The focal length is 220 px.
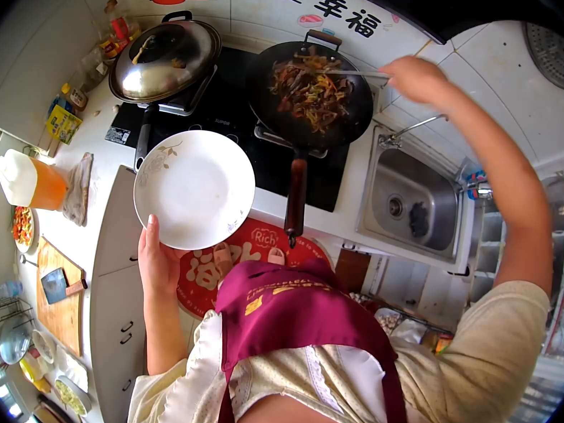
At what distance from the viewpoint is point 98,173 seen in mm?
511

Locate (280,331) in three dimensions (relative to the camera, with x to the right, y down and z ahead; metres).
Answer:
(-0.001, 0.148, 0.243)

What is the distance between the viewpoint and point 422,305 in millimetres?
942

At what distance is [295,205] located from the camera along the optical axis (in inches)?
15.77

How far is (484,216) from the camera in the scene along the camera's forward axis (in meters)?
0.65

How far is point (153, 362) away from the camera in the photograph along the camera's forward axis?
27.5 centimetres

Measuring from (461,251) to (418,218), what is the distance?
247 mm

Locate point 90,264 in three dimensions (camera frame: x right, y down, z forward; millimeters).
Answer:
(-585, 162, 470)

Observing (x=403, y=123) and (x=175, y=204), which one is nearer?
(x=175, y=204)

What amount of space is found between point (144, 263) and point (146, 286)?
36mm

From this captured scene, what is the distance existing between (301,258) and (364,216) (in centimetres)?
80.8

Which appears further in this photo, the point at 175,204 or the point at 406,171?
the point at 406,171

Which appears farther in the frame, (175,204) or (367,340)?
(175,204)

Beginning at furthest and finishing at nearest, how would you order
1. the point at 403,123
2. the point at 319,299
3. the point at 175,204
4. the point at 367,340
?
1. the point at 403,123
2. the point at 175,204
3. the point at 319,299
4. the point at 367,340

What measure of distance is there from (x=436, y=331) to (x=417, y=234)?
1.447 feet

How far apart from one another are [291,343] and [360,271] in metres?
1.33

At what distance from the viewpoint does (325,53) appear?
497 millimetres

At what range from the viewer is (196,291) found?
1244 millimetres

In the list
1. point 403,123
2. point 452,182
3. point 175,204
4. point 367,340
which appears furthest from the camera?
point 452,182

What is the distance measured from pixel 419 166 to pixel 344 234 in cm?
47.7

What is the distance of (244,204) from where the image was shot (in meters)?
0.35

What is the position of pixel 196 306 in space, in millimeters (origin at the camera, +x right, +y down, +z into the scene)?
(-524, 583, 1203)

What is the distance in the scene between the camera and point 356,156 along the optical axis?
635mm
